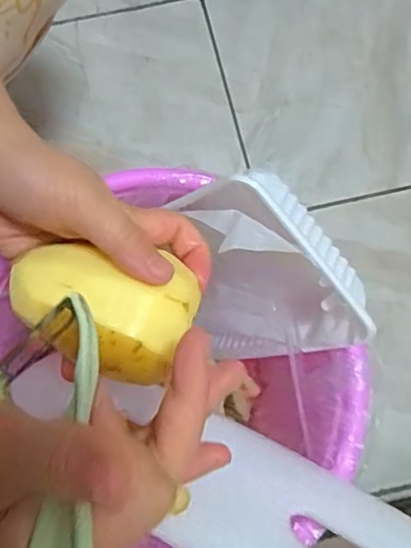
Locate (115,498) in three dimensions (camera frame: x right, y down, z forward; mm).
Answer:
(-26, 61, 163)

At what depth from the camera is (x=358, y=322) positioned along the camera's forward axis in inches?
13.15

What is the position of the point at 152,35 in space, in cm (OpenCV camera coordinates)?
(-6.7, -30.5, 64.9)

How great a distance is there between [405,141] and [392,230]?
11.3cm

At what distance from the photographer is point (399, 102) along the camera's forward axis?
680 millimetres

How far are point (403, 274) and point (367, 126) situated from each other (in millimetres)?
180

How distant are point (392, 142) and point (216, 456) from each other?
1.753 feet

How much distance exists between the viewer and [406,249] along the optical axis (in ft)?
2.18

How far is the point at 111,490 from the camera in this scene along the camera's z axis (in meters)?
0.16

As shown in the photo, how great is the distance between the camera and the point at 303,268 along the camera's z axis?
370 mm

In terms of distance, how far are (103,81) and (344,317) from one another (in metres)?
0.46

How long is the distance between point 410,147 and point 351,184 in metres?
0.09

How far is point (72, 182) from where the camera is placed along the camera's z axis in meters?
0.24

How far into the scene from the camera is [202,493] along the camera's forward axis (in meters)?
0.32

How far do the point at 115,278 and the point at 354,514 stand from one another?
0.635 feet

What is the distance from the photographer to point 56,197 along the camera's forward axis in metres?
0.24

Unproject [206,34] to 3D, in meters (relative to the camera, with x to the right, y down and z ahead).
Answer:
(0.002, -0.306, 0.657)

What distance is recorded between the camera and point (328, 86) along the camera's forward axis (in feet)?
2.21
